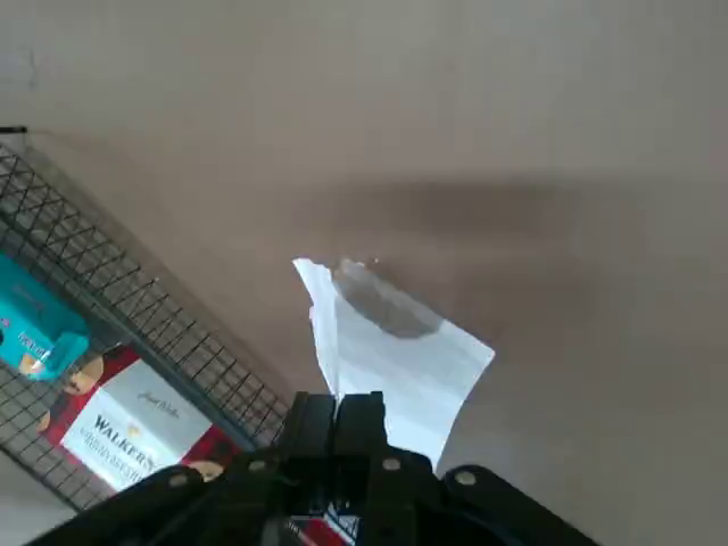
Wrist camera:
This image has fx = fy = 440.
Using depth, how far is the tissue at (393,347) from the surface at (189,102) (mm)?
197 mm
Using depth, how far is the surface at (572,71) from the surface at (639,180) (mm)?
64 mm
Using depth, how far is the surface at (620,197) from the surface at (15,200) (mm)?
393 mm
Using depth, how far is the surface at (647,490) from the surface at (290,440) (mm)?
278 mm
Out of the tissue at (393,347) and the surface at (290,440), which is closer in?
the surface at (290,440)
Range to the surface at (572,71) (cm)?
20.9 cm
